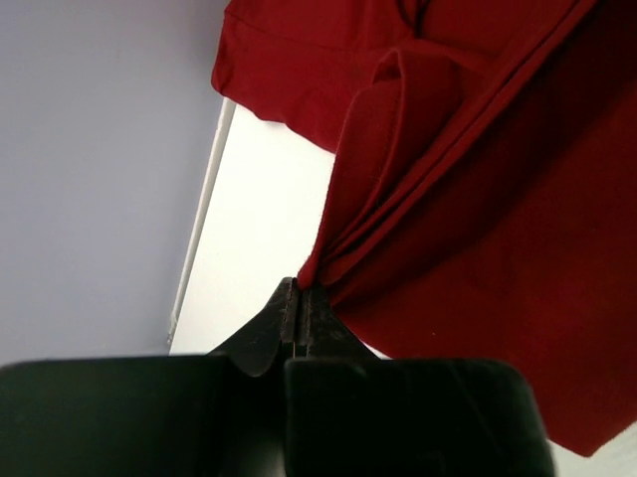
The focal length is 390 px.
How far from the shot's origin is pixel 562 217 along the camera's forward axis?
0.532 feet

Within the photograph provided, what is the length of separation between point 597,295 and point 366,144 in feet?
0.374

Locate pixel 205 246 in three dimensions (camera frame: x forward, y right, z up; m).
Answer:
(0.505, -0.150, -0.004)

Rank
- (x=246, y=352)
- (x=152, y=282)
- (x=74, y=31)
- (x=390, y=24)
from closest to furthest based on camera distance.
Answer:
(x=246, y=352)
(x=390, y=24)
(x=74, y=31)
(x=152, y=282)

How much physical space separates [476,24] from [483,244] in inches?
4.55

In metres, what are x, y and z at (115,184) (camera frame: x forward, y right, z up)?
(0.446, -0.237, 0.069)

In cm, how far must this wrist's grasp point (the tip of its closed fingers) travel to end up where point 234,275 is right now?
31.8

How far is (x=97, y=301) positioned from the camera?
55.8cm

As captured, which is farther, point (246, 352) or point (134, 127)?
point (134, 127)

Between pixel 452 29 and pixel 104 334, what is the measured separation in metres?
0.637

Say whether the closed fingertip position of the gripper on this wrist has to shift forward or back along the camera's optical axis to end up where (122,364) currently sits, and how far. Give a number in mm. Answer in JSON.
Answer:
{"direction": "back", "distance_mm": 115}

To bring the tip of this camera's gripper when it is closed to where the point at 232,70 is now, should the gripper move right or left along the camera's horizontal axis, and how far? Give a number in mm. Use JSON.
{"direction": "left", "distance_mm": 81}

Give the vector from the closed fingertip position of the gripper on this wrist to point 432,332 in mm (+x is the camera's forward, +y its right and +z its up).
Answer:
(34, 58, -26)

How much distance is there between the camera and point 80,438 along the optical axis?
0.099 ft

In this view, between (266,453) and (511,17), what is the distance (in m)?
0.214

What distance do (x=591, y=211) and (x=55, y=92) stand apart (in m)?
0.421

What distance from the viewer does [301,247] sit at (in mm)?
350

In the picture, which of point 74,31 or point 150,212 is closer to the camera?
point 74,31

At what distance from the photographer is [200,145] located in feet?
1.546

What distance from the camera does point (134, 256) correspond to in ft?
1.768

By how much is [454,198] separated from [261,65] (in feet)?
0.845

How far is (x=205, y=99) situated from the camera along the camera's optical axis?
434 mm

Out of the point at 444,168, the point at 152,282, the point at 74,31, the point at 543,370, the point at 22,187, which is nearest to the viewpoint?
the point at 444,168

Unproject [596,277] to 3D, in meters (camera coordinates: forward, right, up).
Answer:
(0.158, 0.113, -0.014)

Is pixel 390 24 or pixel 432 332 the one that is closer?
pixel 432 332

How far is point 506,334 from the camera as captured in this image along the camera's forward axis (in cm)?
17.8

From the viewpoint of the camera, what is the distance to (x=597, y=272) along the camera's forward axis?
158 mm
